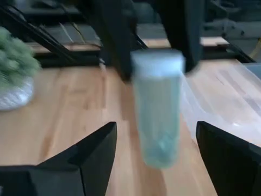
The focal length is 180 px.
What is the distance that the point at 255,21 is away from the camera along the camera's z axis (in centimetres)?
302.6

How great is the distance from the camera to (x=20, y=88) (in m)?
0.34

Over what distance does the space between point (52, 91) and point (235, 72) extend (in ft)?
1.54

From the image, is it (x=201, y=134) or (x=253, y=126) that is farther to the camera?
(x=253, y=126)

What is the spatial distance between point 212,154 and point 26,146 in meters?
0.30

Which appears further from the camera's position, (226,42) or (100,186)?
(226,42)

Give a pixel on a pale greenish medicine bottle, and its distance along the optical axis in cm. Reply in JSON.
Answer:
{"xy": [158, 109], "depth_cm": 8.9}

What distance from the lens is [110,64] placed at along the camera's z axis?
0.49 m

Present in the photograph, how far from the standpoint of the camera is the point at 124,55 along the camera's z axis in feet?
0.27

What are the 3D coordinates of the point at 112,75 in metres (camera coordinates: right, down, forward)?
(-0.045, -0.058, 0.460)

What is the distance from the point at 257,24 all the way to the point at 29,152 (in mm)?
3877

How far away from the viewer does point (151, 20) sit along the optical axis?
10.126 ft

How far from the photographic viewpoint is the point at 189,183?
238mm

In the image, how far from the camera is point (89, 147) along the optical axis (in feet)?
0.24

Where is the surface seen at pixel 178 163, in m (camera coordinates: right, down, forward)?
(0.073, 0.100, 0.262)

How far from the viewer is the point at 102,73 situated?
47.0 cm

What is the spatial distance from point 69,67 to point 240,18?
3.58 metres

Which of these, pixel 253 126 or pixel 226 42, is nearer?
pixel 253 126
